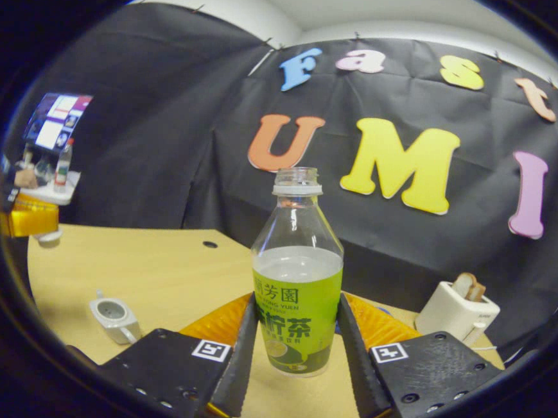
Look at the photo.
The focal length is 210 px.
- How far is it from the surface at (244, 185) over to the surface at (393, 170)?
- 24.2 inches.
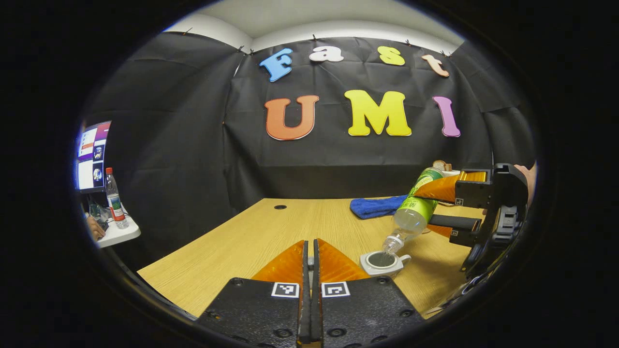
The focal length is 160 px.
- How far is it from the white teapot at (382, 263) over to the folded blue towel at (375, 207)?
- 13.3 inches.
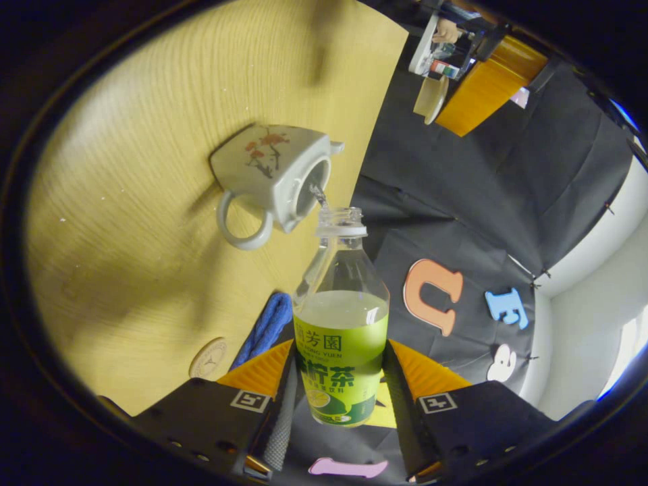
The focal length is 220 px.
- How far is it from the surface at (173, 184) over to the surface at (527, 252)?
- 65.4 inches.
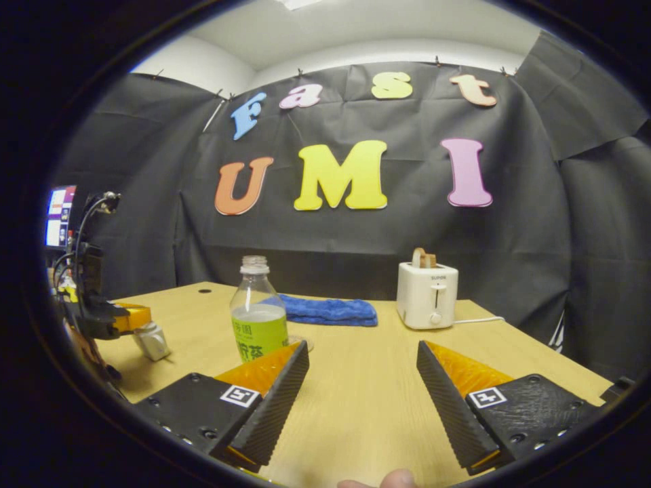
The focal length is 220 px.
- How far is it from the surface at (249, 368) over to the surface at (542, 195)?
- 36.4 inches.
